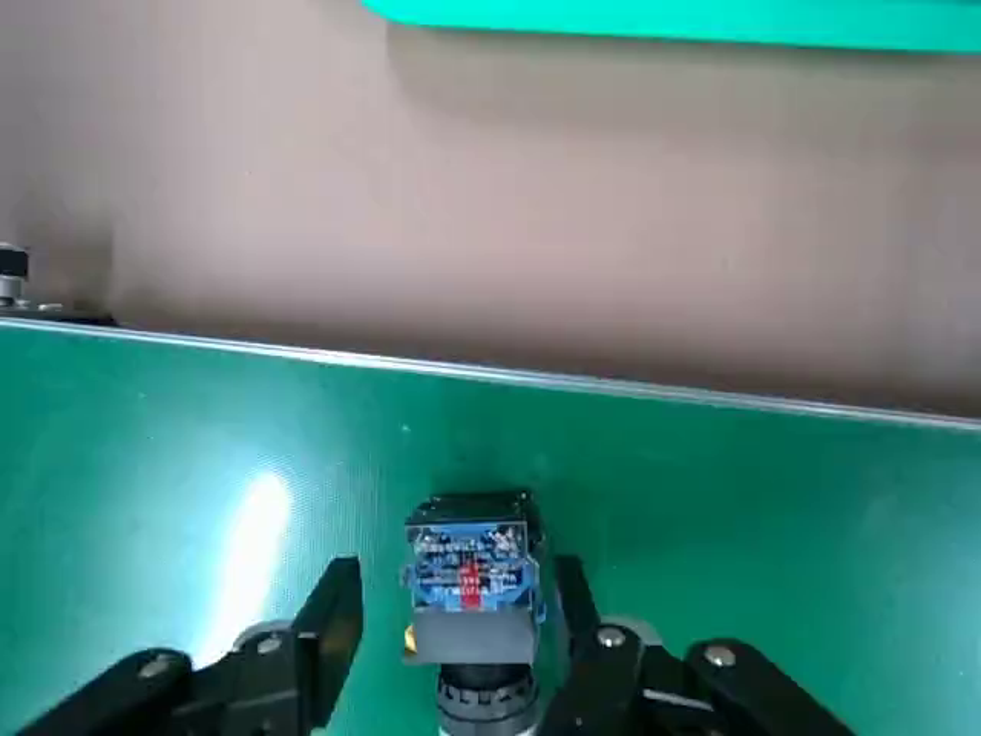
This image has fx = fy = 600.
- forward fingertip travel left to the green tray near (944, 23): 0.050 m
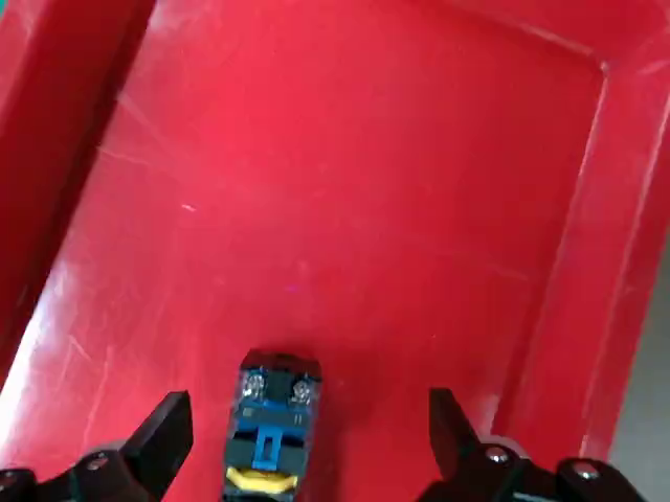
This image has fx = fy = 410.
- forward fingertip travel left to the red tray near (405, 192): 0.035 m
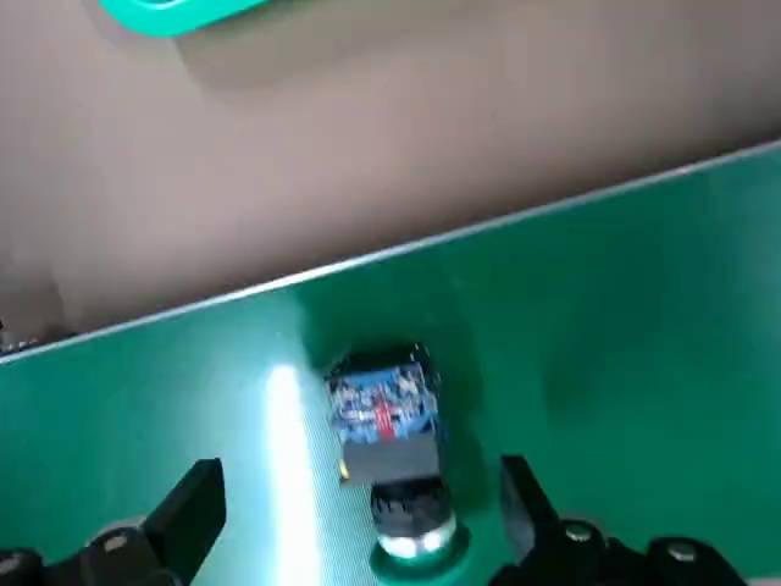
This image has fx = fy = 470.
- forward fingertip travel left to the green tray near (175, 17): 0.068 m
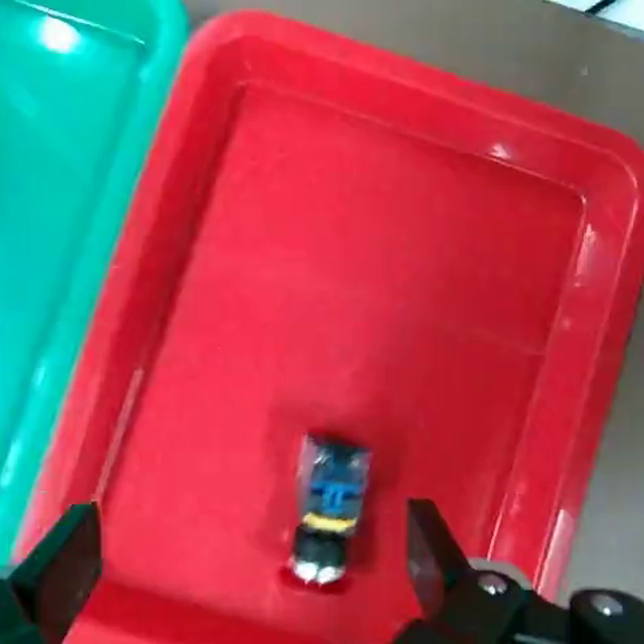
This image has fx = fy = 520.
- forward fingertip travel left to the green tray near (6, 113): 0.150 m
